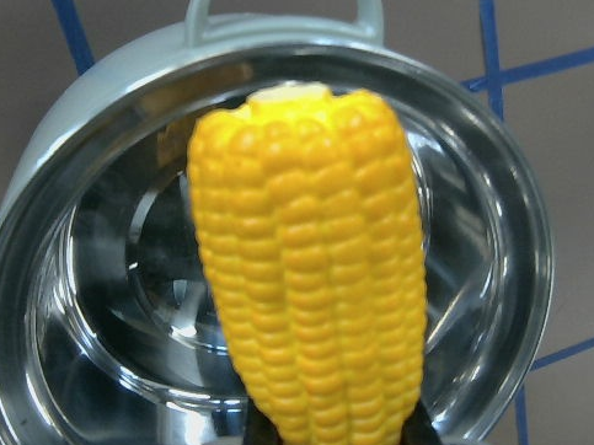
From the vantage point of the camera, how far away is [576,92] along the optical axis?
1.266 feet

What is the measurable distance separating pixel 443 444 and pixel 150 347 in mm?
215

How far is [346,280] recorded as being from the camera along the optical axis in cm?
11.5

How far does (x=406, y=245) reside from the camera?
0.387 ft

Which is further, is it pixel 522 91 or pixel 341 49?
pixel 522 91

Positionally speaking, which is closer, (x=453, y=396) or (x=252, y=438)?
(x=252, y=438)

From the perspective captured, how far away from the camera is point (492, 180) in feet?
0.772

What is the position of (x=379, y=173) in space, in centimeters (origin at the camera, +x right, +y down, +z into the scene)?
(1.6, -0.9, 11.0)

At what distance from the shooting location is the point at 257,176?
10.6 centimetres

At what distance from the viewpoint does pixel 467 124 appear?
0.217 metres

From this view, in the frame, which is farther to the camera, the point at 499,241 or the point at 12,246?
the point at 499,241

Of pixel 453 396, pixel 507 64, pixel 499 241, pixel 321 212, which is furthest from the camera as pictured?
pixel 507 64

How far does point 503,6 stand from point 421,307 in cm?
28.8

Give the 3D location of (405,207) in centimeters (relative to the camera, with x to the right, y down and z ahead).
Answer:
(2.2, -0.3, 11.5)

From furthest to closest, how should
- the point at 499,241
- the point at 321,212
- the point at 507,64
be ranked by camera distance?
the point at 507,64
the point at 499,241
the point at 321,212

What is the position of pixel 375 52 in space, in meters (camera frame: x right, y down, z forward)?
(0.027, -0.059, 0.194)

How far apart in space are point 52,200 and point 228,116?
0.328 ft

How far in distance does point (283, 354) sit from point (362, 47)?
4.56 inches

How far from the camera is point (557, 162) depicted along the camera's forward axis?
403 millimetres

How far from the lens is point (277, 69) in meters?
0.195

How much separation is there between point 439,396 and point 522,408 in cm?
23.7

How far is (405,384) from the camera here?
0.426ft

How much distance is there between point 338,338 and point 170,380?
207 mm
